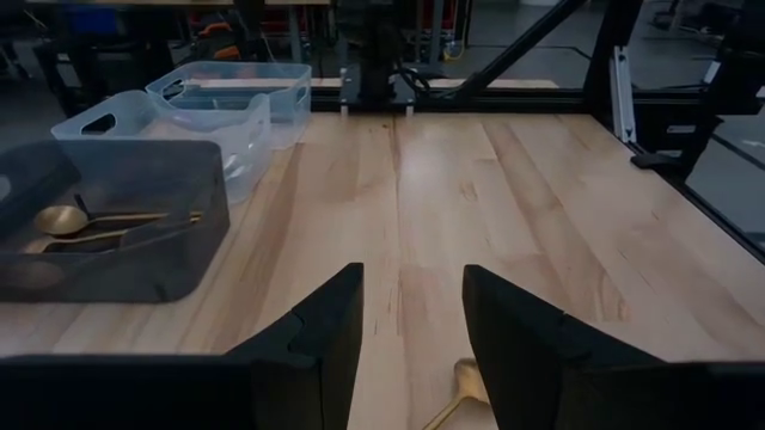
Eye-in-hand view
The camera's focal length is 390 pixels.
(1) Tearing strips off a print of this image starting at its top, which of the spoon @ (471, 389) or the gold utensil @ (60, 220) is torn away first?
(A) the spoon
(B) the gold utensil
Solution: B
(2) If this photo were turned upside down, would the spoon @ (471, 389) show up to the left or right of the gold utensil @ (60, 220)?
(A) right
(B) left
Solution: B
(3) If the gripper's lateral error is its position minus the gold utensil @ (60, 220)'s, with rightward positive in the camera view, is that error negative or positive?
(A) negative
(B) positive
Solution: B
